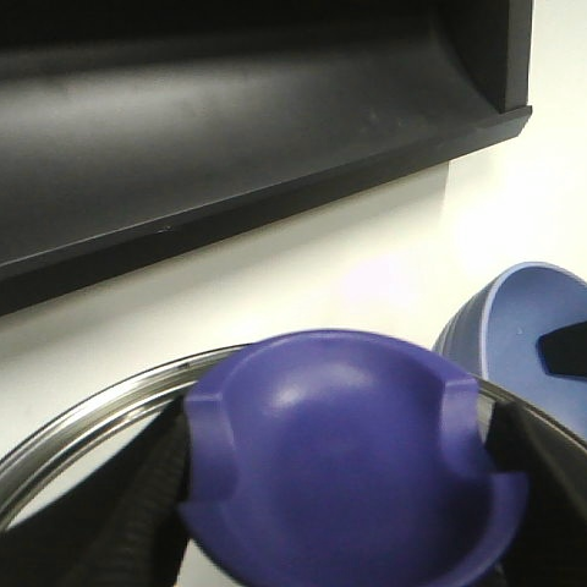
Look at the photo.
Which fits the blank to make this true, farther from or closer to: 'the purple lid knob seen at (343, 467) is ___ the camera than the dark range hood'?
closer to
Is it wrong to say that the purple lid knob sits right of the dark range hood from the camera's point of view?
no
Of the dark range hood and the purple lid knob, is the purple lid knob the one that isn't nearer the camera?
no
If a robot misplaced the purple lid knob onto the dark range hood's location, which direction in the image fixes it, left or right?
right
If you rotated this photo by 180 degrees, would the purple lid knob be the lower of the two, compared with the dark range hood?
no
